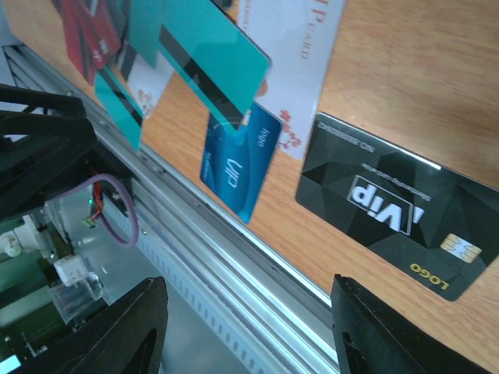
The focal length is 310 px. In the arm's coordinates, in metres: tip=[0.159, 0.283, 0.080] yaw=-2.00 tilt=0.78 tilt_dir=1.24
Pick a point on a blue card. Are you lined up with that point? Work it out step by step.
Blue card: pixel (238, 156)
Going straight down, the gripper lands at: (362, 202)
Error right in the picture ~ -0.081 m
Error up in the picture ~ -0.002 m
Picture right, in the arm's axes = (cos(yaw), sin(yaw)) = (cos(-2.00), sin(-2.00)) = (-0.416, -0.909)
Picture up, in the arm's axes = (-sin(yaw), cos(yaw)) = (0.909, -0.416)
Move = error right * picture right + error up * picture up = -0.081 * (-0.416, -0.909) + (-0.002) * (0.909, -0.416) = (0.032, 0.074) m
Target = tip + move = (0.159, 0.283) + (0.032, 0.074) = (0.191, 0.357) m
Distance to move = sqrt(0.032**2 + 0.074**2) = 0.081 m
Lined up (within 0.02 m)? 0.081 >= 0.02, so no
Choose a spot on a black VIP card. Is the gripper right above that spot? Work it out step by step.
Black VIP card: pixel (425, 217)
Going straight down, the gripper lands at: (362, 202)
Error right in the picture ~ 0.026 m
Error up in the picture ~ 0.004 m
Picture right, in the arm's axes = (cos(yaw), sin(yaw)) = (cos(-2.00), sin(-2.00)) = (-0.416, -0.909)
Picture up, in the arm's axes = (-sin(yaw), cos(yaw)) = (0.909, -0.416)
Move = error right * picture right + error up * picture up = 0.026 * (-0.416, -0.909) + 0.004 * (0.909, -0.416) = (-0.007, -0.025) m
Target = tip + move = (0.159, 0.283) + (-0.007, -0.025) = (0.152, 0.258) m
Distance to move = sqrt((-0.007)**2 + (-0.025)**2) = 0.026 m
Lined up (within 0.02 m)? 0.026 >= 0.02, so no
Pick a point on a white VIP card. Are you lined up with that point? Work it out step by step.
White VIP card: pixel (295, 31)
Going straight down, the gripper lands at: (362, 202)
Error right in the picture ~ -0.042 m
Error up in the picture ~ 0.069 m
Picture right, in the arm's axes = (cos(yaw), sin(yaw)) = (cos(-2.00), sin(-2.00)) = (-0.416, -0.909)
Picture up, in the arm's axes = (-sin(yaw), cos(yaw)) = (0.909, -0.416)
Move = error right * picture right + error up * picture up = -0.042 * (-0.416, -0.909) + 0.069 * (0.909, -0.416) = (0.080, 0.009) m
Target = tip + move = (0.159, 0.283) + (0.080, 0.009) = (0.239, 0.292) m
Distance to move = sqrt(0.080**2 + 0.009**2) = 0.081 m
Lined up (within 0.02 m)? 0.081 >= 0.02, so no
